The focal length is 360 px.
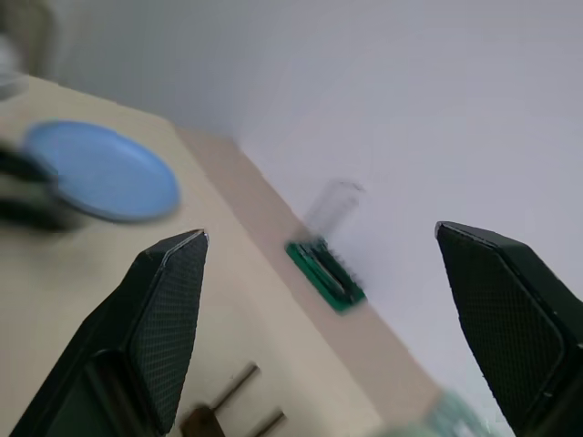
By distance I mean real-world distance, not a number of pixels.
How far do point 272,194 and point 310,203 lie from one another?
0.336 feet

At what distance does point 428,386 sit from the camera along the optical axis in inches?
23.13

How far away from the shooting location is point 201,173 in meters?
0.706

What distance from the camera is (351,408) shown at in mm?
434

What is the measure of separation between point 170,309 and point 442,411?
60.1cm

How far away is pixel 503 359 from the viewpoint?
72 mm

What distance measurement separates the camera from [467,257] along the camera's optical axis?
0.277 ft

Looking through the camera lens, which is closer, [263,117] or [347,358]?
[347,358]

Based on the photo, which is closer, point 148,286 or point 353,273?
point 148,286

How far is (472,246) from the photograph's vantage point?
0.271ft

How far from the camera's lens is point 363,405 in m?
0.454

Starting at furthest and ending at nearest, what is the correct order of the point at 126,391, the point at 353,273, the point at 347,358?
the point at 353,273
the point at 347,358
the point at 126,391

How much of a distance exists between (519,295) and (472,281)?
0.054 feet

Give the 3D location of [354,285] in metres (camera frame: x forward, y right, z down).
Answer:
(0.670, 0.127, 0.127)

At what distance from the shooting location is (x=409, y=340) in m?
0.647

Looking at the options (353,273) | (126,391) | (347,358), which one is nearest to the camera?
(126,391)

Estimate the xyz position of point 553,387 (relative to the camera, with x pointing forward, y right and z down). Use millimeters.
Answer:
(60, 45, 29)

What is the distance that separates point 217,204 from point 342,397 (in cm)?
37.3

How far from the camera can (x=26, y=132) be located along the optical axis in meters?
0.460

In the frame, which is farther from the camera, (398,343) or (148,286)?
(398,343)

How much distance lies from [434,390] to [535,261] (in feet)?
2.031

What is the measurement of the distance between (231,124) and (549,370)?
900 mm

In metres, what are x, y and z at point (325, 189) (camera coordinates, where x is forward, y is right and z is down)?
(0.753, 0.082, -0.058)
